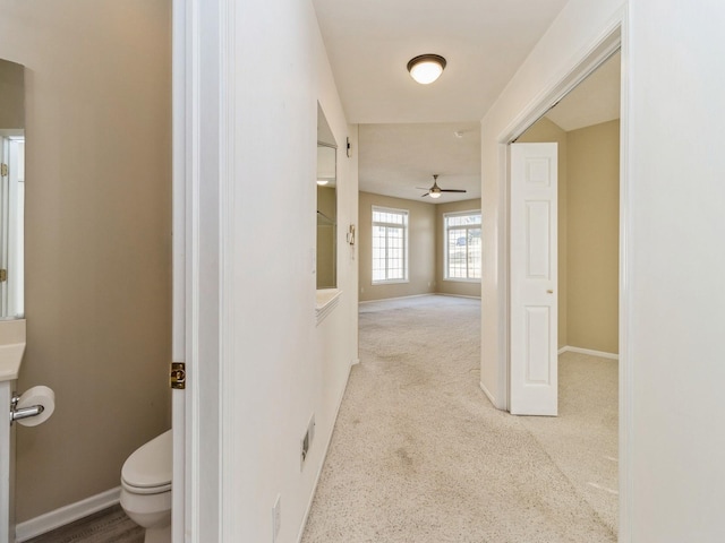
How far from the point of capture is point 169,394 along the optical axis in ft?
6.16

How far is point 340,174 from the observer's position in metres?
2.69

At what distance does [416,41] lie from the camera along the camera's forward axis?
6.38ft

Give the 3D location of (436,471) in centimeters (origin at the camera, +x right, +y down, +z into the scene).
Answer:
(42, 114, 183)

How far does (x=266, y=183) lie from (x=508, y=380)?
2.44m

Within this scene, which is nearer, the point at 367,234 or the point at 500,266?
the point at 500,266

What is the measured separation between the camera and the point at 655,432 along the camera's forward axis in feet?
3.45

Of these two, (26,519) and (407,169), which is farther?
(407,169)

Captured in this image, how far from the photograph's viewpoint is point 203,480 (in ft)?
2.39

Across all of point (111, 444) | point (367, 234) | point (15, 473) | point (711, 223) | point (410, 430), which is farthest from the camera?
point (367, 234)

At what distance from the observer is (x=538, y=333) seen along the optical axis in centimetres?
255

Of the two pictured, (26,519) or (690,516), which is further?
(26,519)

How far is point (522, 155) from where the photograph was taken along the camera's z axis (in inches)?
100

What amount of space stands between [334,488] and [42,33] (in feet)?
8.51

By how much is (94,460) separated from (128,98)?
188 cm

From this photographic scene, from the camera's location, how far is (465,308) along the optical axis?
7594mm

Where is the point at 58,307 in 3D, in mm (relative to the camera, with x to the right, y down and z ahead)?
(-1443, 169, 1524)

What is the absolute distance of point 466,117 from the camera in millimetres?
2996

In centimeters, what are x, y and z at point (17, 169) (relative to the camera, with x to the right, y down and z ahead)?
(-150, -45, 140)

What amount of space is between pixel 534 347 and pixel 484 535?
1520mm

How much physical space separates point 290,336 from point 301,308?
0.68ft

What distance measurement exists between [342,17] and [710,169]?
1.76 m

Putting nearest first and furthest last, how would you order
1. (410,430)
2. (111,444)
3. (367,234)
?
(111,444), (410,430), (367,234)
